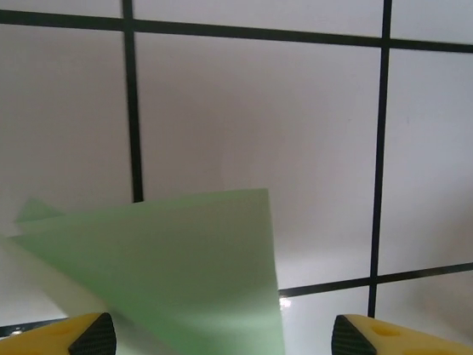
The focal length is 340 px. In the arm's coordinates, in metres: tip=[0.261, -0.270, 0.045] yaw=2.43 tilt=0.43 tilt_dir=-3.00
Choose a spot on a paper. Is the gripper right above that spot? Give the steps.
Paper: at (183, 267)
Where the gripper would land: (195, 283)
Gap right in the image ≈ -0.004 m
Gap up in the image ≈ 0.007 m
Image right, in the arm's axes = (cos(yaw), sin(yaw)) = (cos(2.43), sin(2.43)) = (-0.757, 0.653)
Image up, in the arm's axes = (-sin(yaw), cos(yaw)) = (-0.653, -0.757)
Move = gap right × image right + gap up × image up = -0.004 × (-0.757, 0.653) + 0.007 × (-0.653, -0.757) = (-0.002, -0.008) m
Goal = tip + move = (0.261, -0.270) + (-0.002, -0.008) = (0.259, -0.278) m
Length of the move = √((-0.002)² + (-0.008)²) = 0.008 m
Lined up (within 0.02 m)? 0.008 < 0.02, so yes
